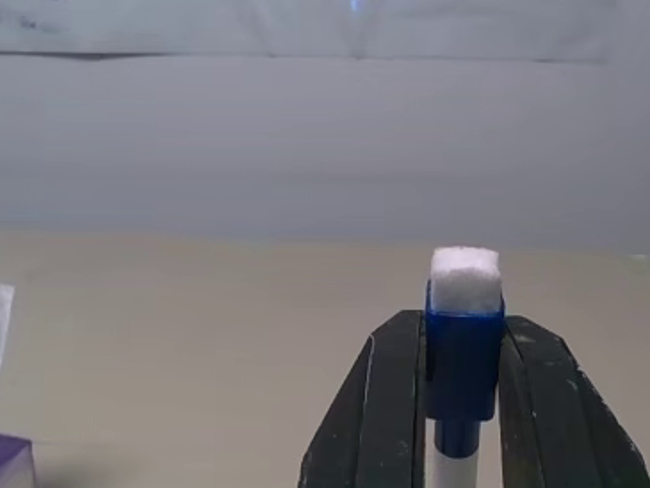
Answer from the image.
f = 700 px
### Pick the nearer of the white marker pen at x=462, y=390 and the surface at x=146, y=203.
Closer: the white marker pen at x=462, y=390

### What is the distance between the camera and the surface at x=195, y=353, in cm?
Depth: 68.2 cm.

### How far off is the surface at x=170, y=424 from whoever took this picture, in cm?
I'd say 54.7 cm.

### How far is it from the white marker pen at x=462, y=390 over to the surface at x=145, y=18, in cm?
Straight line: 139.3 cm.

### the depth at the surface at x=154, y=373, in cm?
Its depth is about 63.7 cm.

